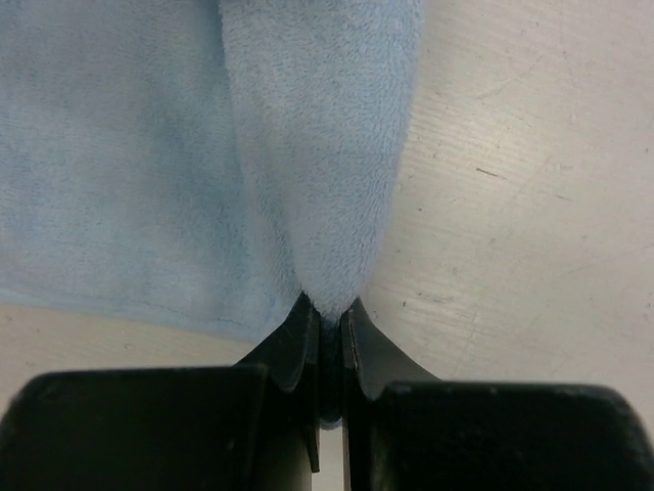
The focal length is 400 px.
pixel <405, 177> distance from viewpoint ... 0.171 m
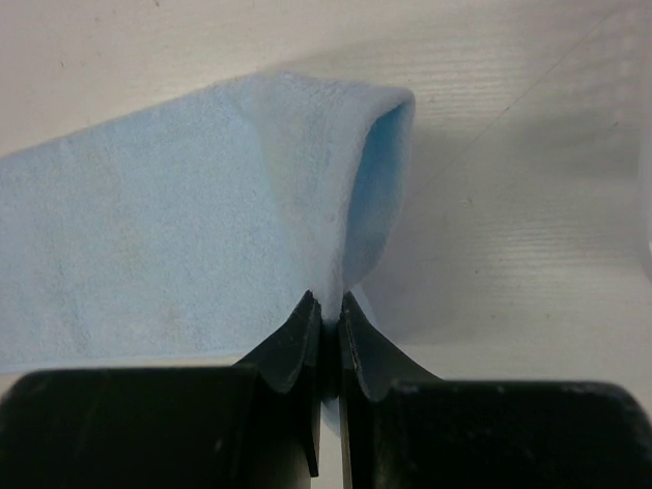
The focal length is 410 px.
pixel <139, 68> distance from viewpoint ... 0.252 m
